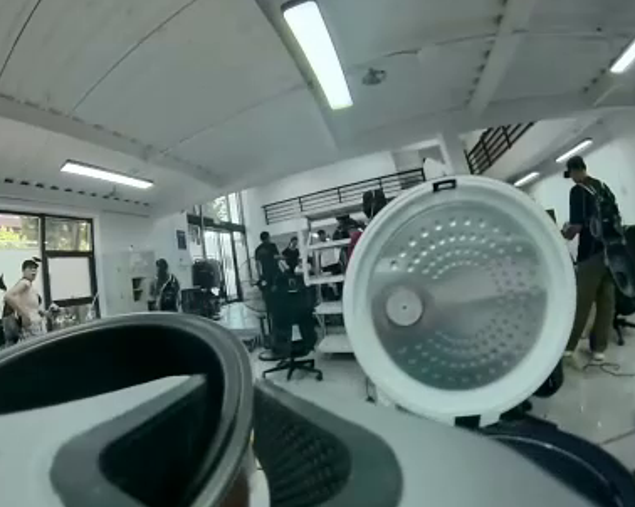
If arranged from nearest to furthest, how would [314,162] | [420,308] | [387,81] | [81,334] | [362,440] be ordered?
[362,440] → [81,334] → [420,308] → [387,81] → [314,162]

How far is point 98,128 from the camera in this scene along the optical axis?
1789mm

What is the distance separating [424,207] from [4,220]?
4666mm

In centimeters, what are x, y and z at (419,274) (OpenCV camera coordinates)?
(11.7, 2.3, 29.9)

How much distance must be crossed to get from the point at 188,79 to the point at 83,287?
3719 millimetres

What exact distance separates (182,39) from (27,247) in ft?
12.133

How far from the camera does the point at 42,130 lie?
1269 millimetres

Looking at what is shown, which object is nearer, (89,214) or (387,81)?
(387,81)

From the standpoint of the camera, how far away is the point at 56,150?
5.591 feet

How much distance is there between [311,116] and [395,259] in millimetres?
2965

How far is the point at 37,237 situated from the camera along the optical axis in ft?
7.548

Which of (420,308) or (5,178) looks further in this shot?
(5,178)

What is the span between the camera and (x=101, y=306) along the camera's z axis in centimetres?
315.7

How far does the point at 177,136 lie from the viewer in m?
2.472

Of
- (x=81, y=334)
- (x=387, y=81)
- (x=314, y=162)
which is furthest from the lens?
(x=314, y=162)

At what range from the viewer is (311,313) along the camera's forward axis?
267.0cm

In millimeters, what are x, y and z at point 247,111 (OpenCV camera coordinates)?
(-654, -1514, 2423)

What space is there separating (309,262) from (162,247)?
318.3 cm

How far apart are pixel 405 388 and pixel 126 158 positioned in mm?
3342

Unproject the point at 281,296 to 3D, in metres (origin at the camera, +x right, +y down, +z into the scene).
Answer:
(-0.342, 0.422, 2.472)

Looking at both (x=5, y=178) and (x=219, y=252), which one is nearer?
(x=5, y=178)

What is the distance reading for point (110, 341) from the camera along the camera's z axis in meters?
0.126

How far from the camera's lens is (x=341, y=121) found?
3075mm
